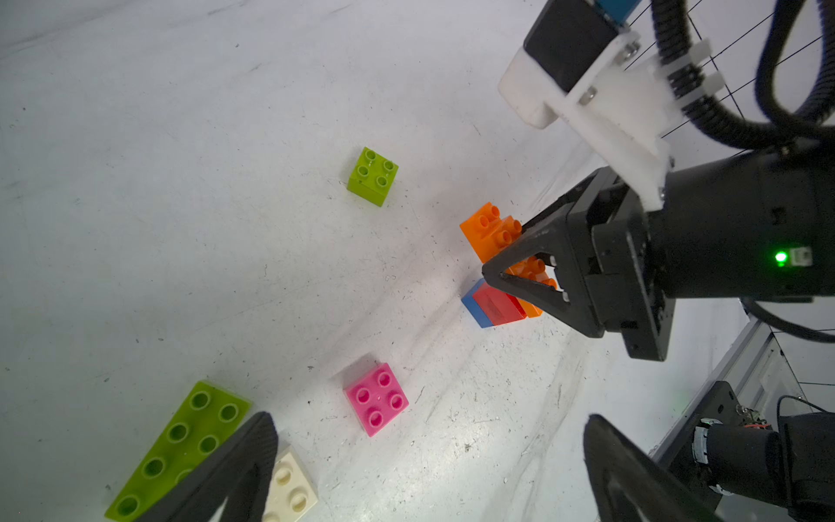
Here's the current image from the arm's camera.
Q: State the lateral offset of the long lime brick at (181, 446) with respect to the gripper tips. Measure in centimetres. Tell me briefly.
A: Approximately 13 cm to the left.
Q: State the lateral offset of the cream brick at (290, 488) with respect to the gripper tips. Measure in centimetres. Tell me briefly.
A: Approximately 8 cm to the left.
Q: State the lateral offset of the pink brick at (377, 396) with respect to the gripper tips. Measure in centimetres. Tell me briefly.
A: Approximately 4 cm to the left.
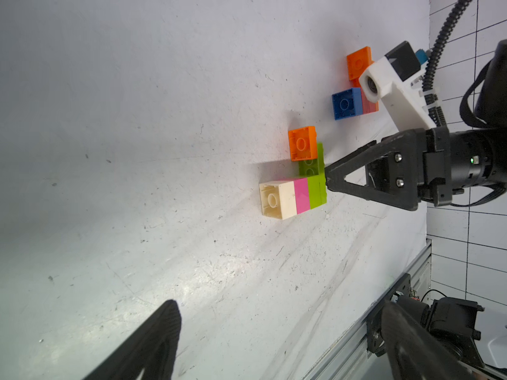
Q: State the lateral offset of the blue brick at (347, 103) with respect to the gripper tips. Measure in centimetres. Tell me briefly.
A: Approximately 9 cm to the right.
Q: State the lateral offset of the small lime-green brick at (317, 194) with respect to the gripper tips. Measure in centimetres. Tell me briefly.
A: Approximately 4 cm to the right.
Q: State the lateral offset of the loose orange brick at (359, 64) with respect to the gripper tips. Measure in centimetres. Tell me briefly.
A: Approximately 11 cm to the right.
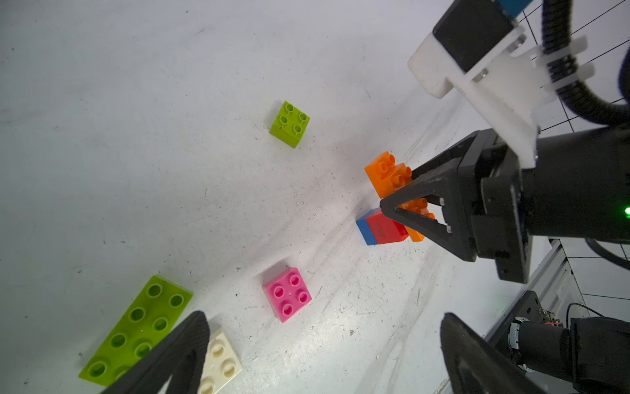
Q: State the lateral offset of the long lime brick at (136, 329) with respect to the gripper tips. Measure in centimetres. Tell me briefly.
A: Approximately 13 cm to the left.
Q: State the lateral offset of the pink brick at (286, 294) with respect to the gripper tips. Measure in centimetres. Tell me briefly.
A: Approximately 3 cm to the left.
Q: State the lateral offset of the cream brick at (218, 361) with respect to the gripper tips. Measure in centimetres. Tell me briefly.
A: Approximately 8 cm to the left.
